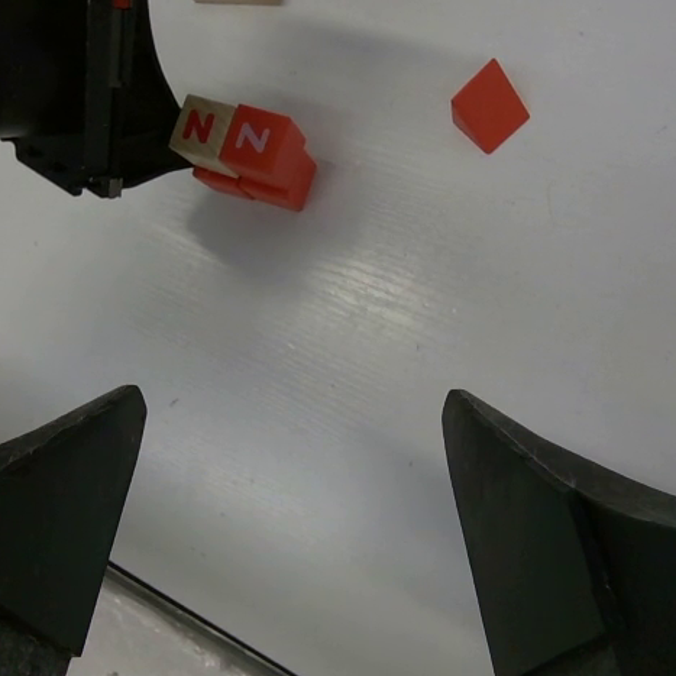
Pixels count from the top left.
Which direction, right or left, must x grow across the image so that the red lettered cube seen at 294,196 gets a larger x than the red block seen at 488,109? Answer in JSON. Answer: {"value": "left"}
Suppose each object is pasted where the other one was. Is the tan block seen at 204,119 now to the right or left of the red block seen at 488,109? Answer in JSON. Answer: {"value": "right"}
